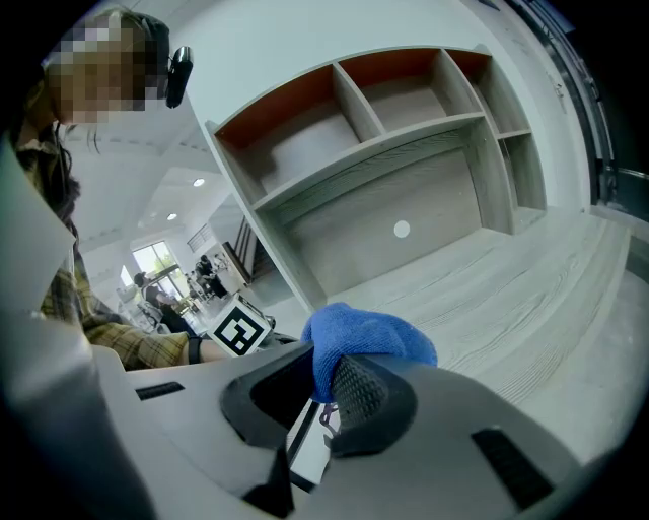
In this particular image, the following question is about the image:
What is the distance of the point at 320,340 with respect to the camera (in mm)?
88

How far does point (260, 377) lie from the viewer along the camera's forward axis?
0.055m

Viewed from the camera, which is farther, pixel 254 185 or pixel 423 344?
pixel 254 185

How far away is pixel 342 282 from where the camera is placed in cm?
49.4

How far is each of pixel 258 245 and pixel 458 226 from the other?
4.576m

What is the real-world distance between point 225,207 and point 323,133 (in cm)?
463.1

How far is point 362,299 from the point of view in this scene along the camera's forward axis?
41.5 centimetres

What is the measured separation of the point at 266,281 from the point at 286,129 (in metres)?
3.240

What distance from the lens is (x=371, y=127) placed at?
0.807 ft

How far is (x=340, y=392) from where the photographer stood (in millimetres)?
75

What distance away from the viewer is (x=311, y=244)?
0.455 meters

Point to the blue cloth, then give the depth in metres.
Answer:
[369,335], 0.084 metres

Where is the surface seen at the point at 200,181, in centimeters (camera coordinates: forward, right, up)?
(280.0, -295.4, 193.6)

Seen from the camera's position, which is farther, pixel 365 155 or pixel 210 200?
pixel 210 200

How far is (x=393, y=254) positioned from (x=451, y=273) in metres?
0.179

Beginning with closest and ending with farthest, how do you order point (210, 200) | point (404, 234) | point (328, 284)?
point (404, 234), point (328, 284), point (210, 200)

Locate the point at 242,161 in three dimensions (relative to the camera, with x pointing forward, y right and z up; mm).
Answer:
(335, -215, 266)

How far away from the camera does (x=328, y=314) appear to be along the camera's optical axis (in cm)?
10.2
